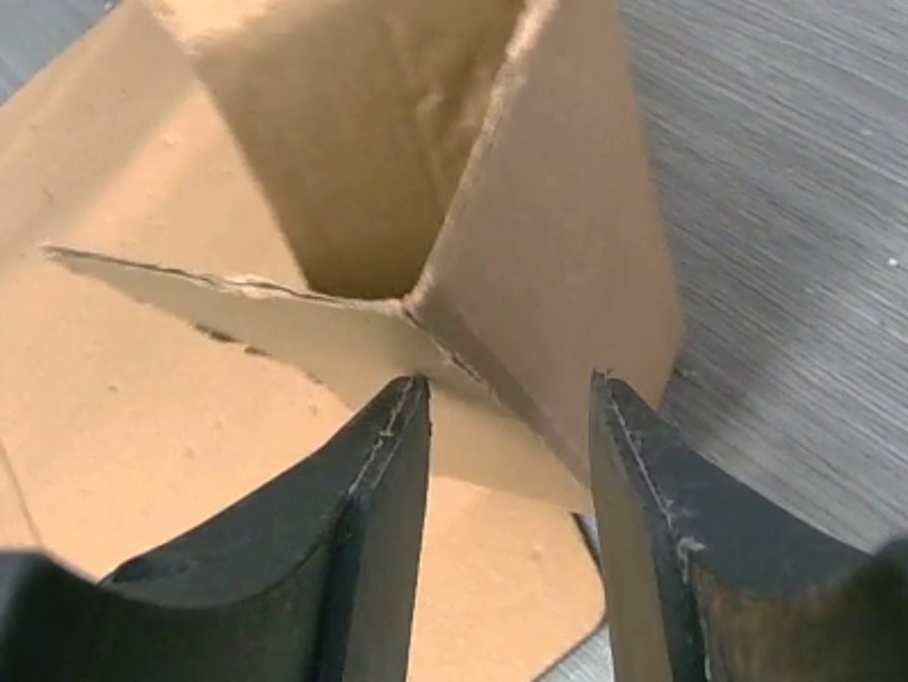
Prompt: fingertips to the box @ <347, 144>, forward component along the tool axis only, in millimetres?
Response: 17mm

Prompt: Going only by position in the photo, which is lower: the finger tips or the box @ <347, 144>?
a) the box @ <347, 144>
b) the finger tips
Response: b

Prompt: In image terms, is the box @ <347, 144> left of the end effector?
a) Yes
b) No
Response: a

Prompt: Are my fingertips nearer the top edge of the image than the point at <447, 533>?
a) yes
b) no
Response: a

